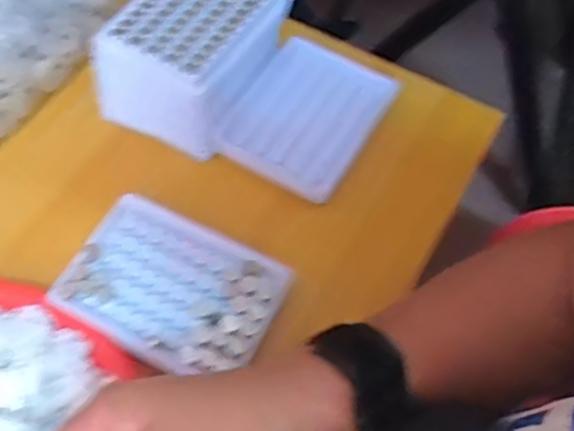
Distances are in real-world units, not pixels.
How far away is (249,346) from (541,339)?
0.528 feet

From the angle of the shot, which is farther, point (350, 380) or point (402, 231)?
point (402, 231)

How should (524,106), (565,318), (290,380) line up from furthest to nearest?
(524,106) > (565,318) > (290,380)

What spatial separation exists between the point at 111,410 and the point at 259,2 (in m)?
0.337

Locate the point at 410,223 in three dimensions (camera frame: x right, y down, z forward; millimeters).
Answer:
(90, 6, 524)

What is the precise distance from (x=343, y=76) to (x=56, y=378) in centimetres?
32.0

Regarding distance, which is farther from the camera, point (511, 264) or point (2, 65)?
point (2, 65)

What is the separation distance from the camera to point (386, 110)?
535 mm

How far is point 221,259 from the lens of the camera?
451mm

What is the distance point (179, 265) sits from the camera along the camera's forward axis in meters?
0.448

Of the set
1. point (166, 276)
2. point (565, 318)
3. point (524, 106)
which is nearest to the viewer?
point (565, 318)

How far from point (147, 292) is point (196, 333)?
0.141 feet

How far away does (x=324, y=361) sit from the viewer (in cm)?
33.4

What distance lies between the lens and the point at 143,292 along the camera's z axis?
1.413 feet

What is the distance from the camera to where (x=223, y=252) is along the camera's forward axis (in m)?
0.455

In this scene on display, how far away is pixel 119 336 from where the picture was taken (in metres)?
0.411

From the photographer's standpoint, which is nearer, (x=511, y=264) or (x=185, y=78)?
(x=511, y=264)

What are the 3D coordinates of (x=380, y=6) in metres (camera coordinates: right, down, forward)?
(0.174, -0.401, 1.348)

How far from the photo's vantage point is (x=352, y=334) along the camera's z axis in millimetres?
345

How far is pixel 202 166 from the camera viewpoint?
1.709 feet

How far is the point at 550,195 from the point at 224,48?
2.530 feet

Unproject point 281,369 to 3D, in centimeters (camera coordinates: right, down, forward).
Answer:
(-0.3, 7.4, 32.5)

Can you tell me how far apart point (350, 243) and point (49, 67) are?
273mm
